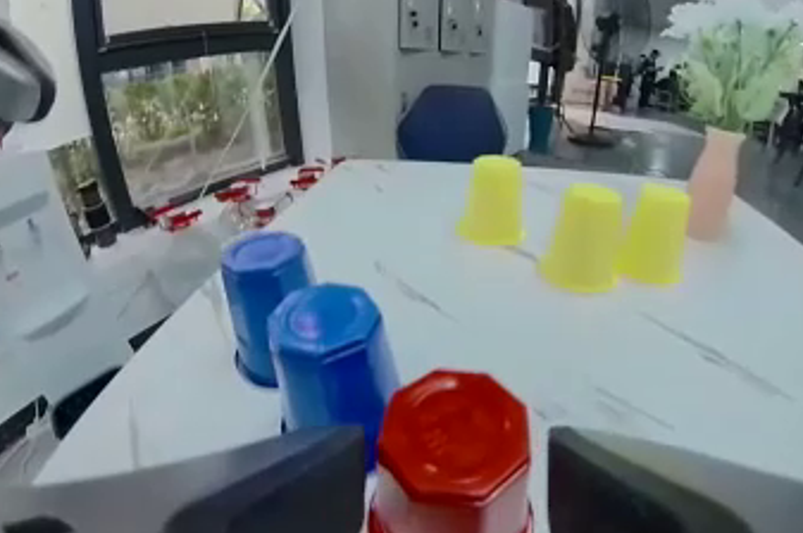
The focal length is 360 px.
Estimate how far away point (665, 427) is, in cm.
18.0
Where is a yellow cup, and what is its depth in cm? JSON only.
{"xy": [580, 255], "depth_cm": 29.0}
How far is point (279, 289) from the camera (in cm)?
18.3
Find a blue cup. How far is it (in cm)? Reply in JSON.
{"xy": [263, 270], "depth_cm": 17.7}
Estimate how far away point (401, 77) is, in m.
1.405
